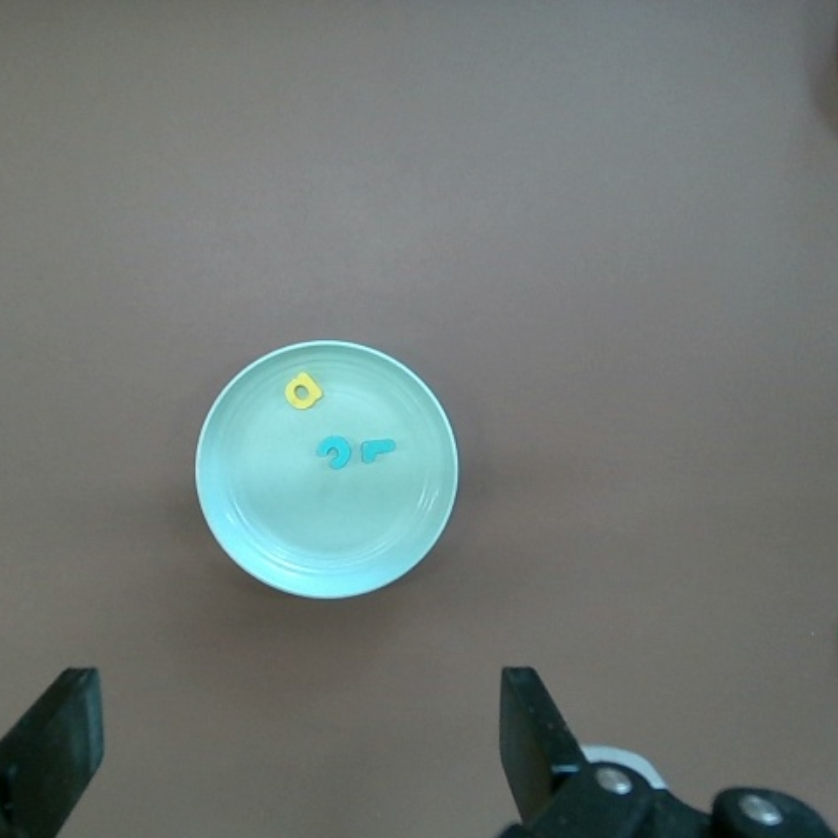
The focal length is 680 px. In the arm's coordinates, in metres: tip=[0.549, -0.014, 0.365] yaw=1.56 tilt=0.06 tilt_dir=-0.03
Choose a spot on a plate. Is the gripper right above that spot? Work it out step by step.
Plate: pixel (327, 449)
Spot straight below the gripper: (333, 436)
Gap right in the picture ≈ -0.005 m
Gap up in the picture ≈ -0.010 m
Picture right, in the arm's axes = (cos(yaw), sin(yaw)) = (cos(1.56), sin(1.56)) = (0.011, 1.000)
Picture up, in the arm's axes = (-sin(yaw), cos(yaw)) = (-1.000, 0.011)
Move = gap right · picture right + gap up · picture up = -0.005 · (0.011, 1.000) + (-0.010) · (-1.000, 0.011) = (0.010, -0.005) m
Goal = tip + move = (0.549, -0.014) + (0.010, -0.005) = (0.559, -0.019) m
Distance to move = √(0.010² + (-0.005)²) = 0.011 m
Lined up (within 0.02 m)? 0.011 < 0.02, so yes
